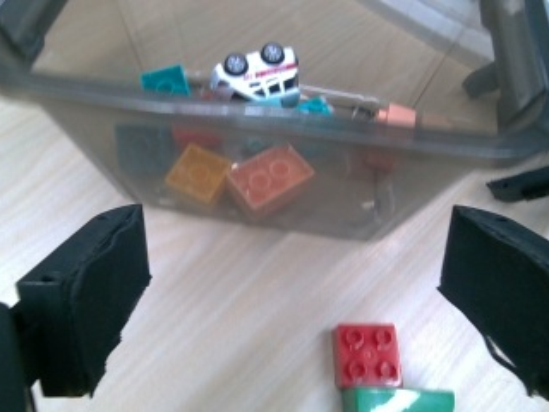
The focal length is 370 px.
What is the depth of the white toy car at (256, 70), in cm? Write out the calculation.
Real size ≈ 5.8 cm
Opposite edges: (216, 65), (298, 77)
Apparent size = √((298 - 216)² + (77 - 65)²) = 83 px
Distance from the camera = focal length × real size / apparent size = 370 × 5.8 / 83 = 25.9 cm
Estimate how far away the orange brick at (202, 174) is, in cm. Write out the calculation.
Real size ≈ 2.8 cm
Opposite edges: (177, 162), (223, 185)
Apparent size = √((223 - 177)² + (185 - 162)²) = 51 px
Distance from the camera = focal length × real size / apparent size = 370 × 2.8 / 51 = 20.3 cm
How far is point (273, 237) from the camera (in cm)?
24.9
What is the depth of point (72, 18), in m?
0.203
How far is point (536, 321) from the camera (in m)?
0.068
